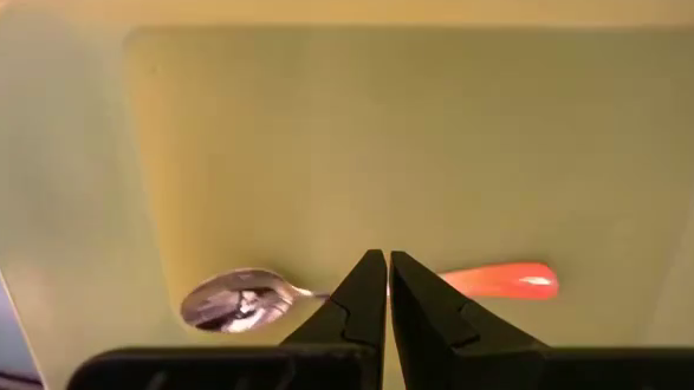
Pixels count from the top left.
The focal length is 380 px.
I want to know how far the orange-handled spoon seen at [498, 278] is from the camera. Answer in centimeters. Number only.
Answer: 16.9
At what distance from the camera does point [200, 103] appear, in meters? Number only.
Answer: 0.169
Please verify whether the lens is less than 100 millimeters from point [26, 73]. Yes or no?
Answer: no
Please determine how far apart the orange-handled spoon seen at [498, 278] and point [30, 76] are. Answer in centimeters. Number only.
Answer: 22.9
